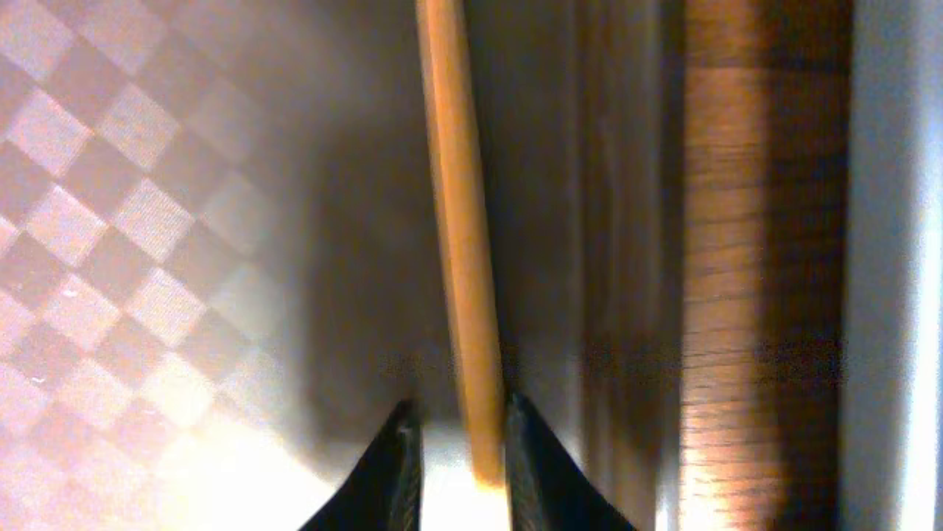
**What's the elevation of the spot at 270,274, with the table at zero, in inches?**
0.0

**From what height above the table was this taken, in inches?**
3.6

